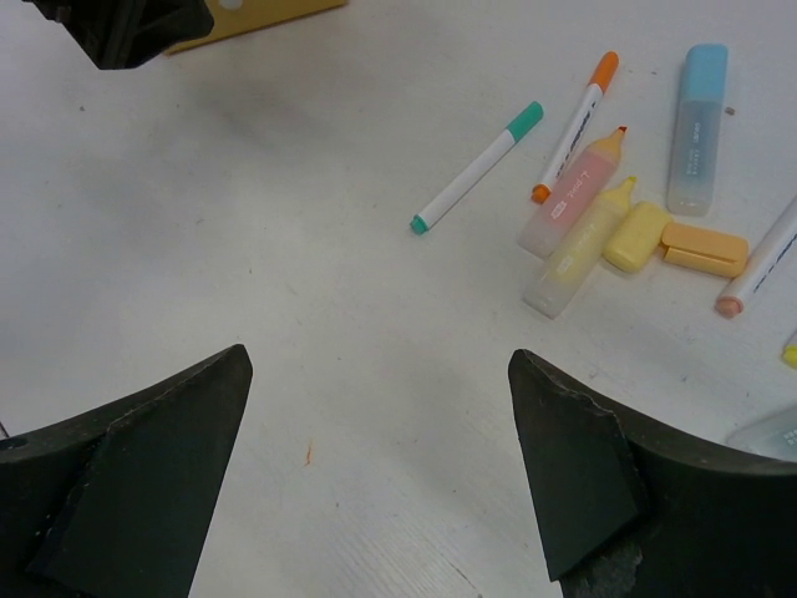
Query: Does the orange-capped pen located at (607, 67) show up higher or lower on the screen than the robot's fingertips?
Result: Higher.
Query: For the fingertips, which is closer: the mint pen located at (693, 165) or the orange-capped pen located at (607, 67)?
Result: The mint pen.
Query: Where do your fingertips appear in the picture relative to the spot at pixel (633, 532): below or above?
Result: Above.
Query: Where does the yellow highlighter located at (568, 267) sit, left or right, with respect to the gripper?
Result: Right.
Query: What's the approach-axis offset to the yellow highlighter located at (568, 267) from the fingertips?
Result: Around 0.117m.
